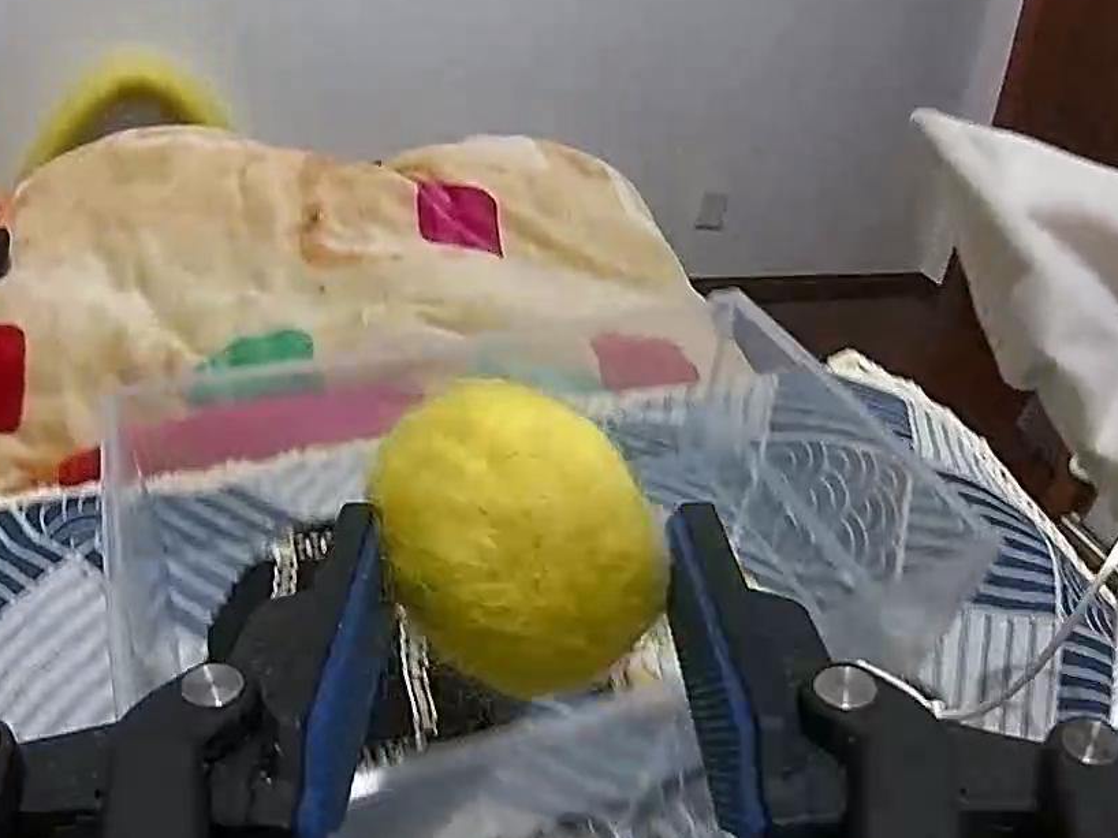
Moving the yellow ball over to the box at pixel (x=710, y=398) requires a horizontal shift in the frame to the right.
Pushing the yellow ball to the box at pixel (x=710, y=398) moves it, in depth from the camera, farther
